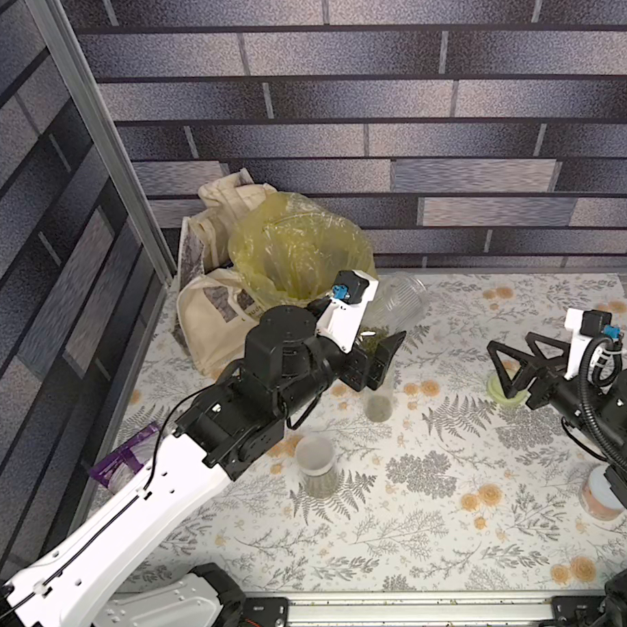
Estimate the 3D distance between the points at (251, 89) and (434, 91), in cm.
34.3
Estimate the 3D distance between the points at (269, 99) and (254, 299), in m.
0.39
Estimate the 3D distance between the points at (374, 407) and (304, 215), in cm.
39.9
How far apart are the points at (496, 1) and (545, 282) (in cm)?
62.8
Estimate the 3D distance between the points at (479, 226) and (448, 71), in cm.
39.6
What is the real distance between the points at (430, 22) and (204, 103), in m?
0.44
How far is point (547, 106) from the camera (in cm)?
96.0
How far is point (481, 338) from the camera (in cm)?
111.2
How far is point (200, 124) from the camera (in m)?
0.98
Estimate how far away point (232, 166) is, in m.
1.05
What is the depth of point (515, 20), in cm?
84.6
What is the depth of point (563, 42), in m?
0.87
